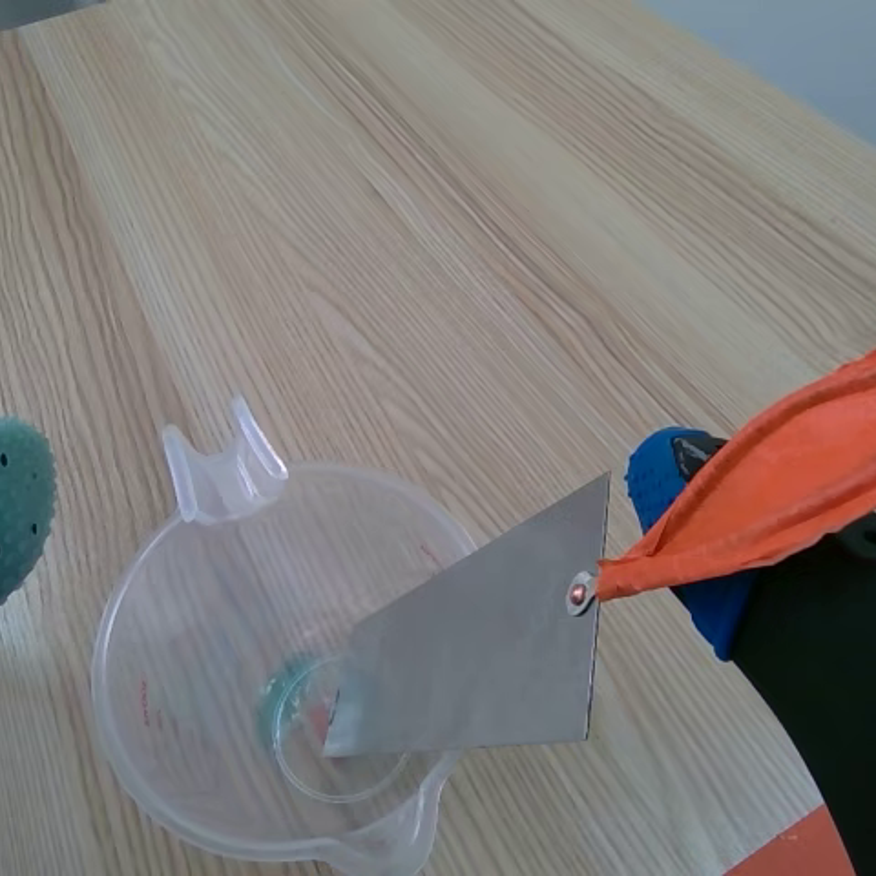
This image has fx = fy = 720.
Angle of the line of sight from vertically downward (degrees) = 34
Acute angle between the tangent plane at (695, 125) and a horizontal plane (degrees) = 0
